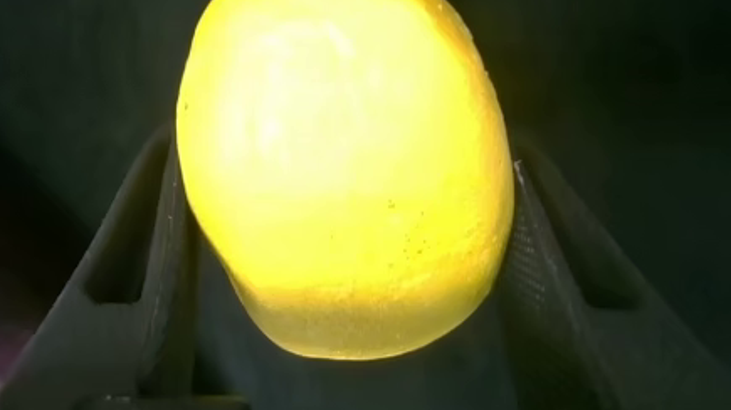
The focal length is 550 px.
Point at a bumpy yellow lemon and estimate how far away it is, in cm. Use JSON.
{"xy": [345, 160], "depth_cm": 8.8}
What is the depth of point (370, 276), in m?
0.096
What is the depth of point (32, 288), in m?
0.132
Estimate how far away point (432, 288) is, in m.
0.099
